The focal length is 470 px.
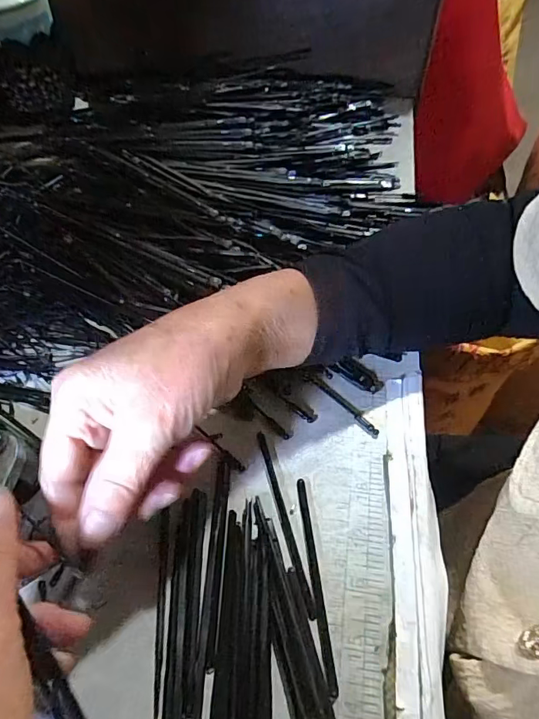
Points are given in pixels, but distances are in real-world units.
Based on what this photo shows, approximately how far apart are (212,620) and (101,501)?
8.5cm

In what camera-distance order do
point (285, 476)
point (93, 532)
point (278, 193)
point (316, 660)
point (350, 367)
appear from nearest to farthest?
point (93, 532), point (316, 660), point (285, 476), point (350, 367), point (278, 193)

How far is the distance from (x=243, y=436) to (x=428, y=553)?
114mm

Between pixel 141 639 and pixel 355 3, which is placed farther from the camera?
pixel 355 3

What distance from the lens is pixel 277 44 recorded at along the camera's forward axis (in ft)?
1.66

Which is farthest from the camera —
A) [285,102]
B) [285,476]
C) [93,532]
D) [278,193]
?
[285,102]

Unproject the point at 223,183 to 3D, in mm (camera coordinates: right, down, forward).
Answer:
(-38, -143, 392)

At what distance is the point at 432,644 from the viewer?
20.8 centimetres

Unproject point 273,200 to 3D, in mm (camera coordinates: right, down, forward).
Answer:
(2, -124, 376)

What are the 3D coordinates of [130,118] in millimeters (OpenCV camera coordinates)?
(-132, -226, 450)

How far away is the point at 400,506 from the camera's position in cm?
24.5

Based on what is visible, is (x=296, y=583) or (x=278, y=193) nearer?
(x=296, y=583)

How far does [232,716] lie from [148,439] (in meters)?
0.13

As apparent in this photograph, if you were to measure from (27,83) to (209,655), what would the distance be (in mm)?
529

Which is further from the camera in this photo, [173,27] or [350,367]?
[173,27]

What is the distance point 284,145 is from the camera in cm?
42.7

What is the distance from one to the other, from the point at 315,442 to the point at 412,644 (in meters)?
0.11

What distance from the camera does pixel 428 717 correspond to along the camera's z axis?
19.0cm

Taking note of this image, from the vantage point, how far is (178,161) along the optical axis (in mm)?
412

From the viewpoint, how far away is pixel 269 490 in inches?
9.98

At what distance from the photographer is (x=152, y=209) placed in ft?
1.17

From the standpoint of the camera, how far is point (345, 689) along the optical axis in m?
0.20

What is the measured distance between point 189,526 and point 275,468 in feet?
0.18
